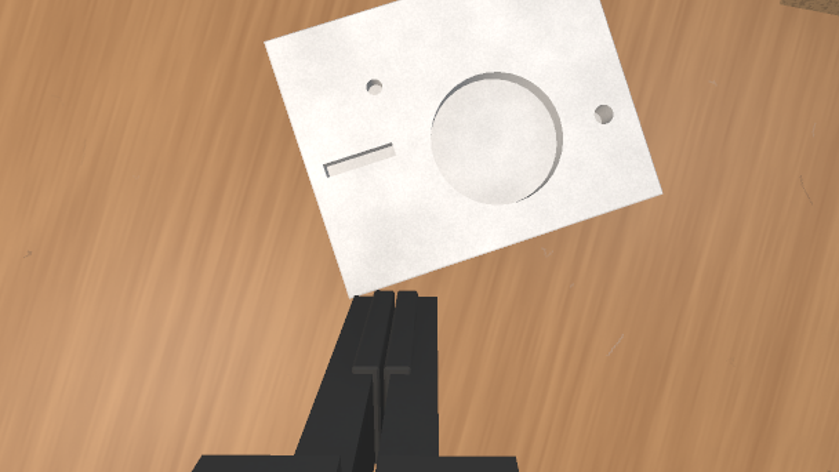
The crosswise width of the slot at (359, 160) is 5 mm.
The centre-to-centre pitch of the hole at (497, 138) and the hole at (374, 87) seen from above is 46 mm.
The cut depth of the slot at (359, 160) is 6 mm.
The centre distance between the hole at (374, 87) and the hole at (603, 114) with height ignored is 81 mm.
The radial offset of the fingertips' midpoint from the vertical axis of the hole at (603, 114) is 99 mm.
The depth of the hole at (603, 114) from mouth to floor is 11 mm.
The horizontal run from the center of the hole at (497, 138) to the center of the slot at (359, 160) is 48 mm.
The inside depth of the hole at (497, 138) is 8 mm.
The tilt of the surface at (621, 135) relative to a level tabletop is 0°.
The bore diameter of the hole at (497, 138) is 47 mm.
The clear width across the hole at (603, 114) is 7 mm.
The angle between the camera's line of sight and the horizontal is 89°.
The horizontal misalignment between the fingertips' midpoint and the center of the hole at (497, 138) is 69 mm.
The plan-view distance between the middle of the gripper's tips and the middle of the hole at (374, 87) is 78 mm.
